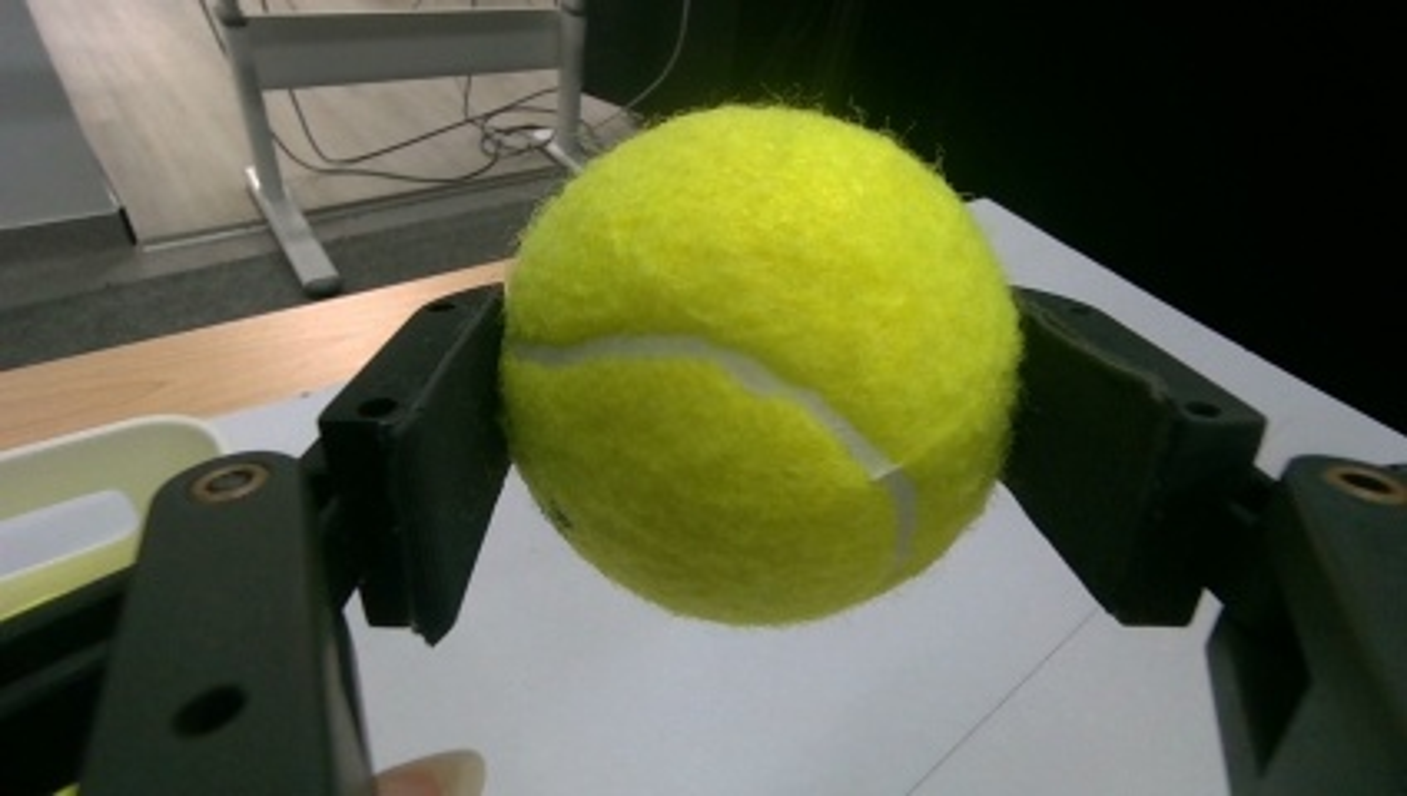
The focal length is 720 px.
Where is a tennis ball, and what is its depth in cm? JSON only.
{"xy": [764, 336], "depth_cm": 7.8}
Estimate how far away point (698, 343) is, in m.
0.079
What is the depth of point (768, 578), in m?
0.086
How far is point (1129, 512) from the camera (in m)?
0.082
